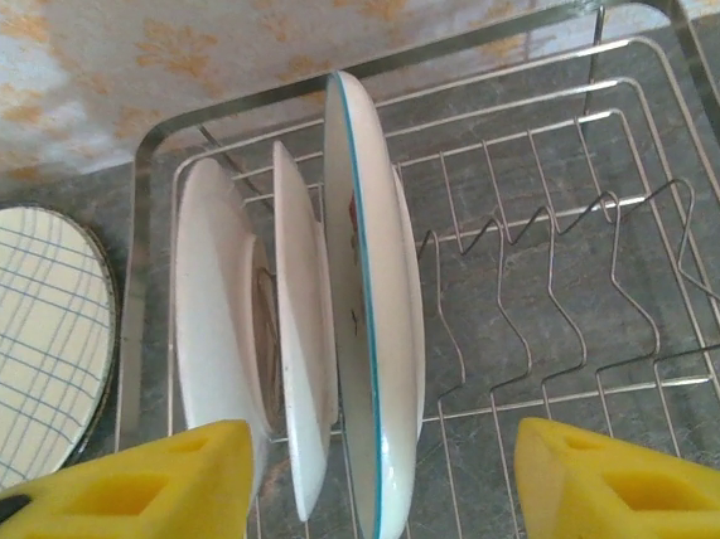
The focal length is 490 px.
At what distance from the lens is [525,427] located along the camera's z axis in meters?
0.087

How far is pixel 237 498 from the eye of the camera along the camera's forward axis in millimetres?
86

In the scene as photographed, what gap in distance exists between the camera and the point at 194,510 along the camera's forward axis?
0.068m

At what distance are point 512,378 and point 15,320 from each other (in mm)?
384

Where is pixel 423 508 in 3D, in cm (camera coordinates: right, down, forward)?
(3.9, 14.6, 30.1)

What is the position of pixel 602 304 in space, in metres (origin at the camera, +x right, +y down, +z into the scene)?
(0.152, 0.022, 0.302)

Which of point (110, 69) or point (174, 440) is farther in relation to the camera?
point (110, 69)

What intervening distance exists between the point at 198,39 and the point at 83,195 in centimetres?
21.1

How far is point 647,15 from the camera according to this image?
1.082ft

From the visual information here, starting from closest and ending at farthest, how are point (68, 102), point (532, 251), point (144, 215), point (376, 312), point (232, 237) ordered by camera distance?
point (376, 312), point (232, 237), point (144, 215), point (532, 251), point (68, 102)

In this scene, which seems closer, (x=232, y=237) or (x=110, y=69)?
(x=232, y=237)

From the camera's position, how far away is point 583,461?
0.235 feet

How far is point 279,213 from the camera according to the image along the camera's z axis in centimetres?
17.8

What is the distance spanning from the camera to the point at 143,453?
0.078 meters

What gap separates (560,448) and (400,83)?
0.341 m

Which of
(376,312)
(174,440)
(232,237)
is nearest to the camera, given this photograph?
(174,440)

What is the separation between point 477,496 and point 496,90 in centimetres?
28.2

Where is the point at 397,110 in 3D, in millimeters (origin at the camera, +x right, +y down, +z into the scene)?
(30, -124, 380)

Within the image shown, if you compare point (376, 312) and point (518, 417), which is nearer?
point (376, 312)

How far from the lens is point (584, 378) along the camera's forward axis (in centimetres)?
29.4

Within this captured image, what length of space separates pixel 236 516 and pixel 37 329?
0.386 meters

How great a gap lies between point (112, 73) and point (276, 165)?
0.750 feet

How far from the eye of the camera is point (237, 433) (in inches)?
3.38
